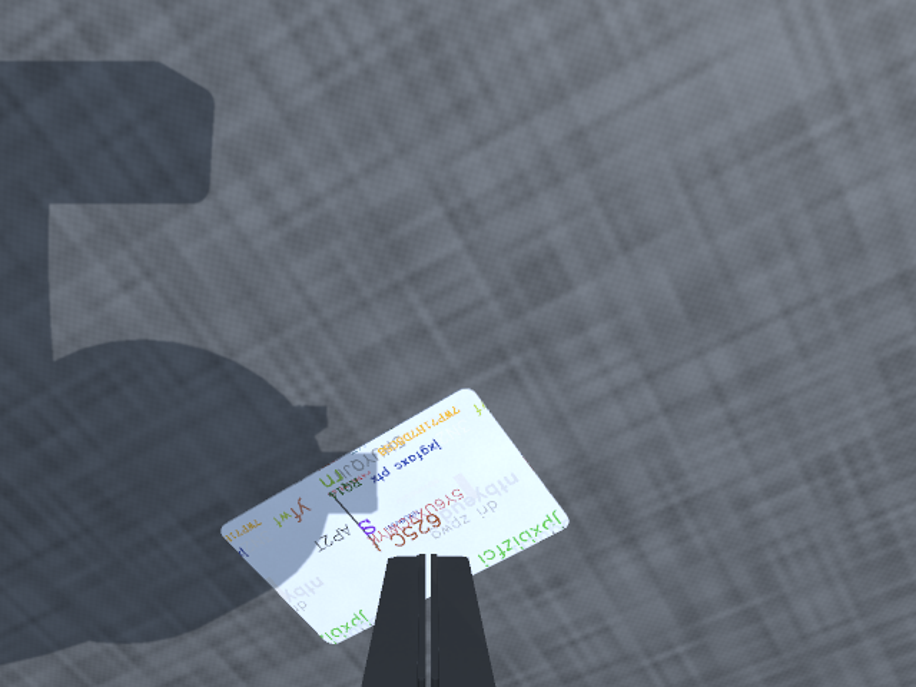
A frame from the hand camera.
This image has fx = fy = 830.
From the end effector fingertips to the card it is 102 millimeters.
To grasp pixel (647, 554), the jaws have to slide right.
Depth-wise, along the approach, pixel (865, 248) lies in front of the fingers by 81 millimeters.
